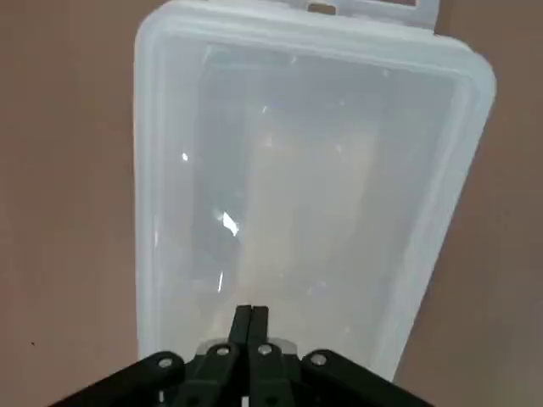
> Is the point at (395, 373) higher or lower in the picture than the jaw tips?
lower
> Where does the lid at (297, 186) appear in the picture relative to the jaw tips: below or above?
above
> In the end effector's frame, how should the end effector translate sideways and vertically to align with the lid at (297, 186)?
right by 2.8 centimeters / up by 5.6 centimeters
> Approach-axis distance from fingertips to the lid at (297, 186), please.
roughly 11.4 centimeters
